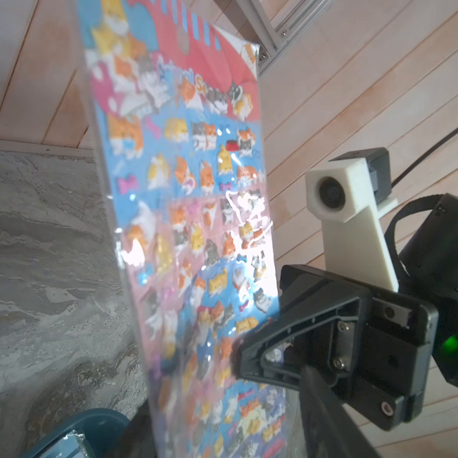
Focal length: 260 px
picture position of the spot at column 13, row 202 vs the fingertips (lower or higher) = higher
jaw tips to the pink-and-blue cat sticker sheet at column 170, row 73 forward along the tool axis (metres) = 0.038
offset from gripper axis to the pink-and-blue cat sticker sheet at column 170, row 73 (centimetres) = 2.3 to the left, 9.4 up
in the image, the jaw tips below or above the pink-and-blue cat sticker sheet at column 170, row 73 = below
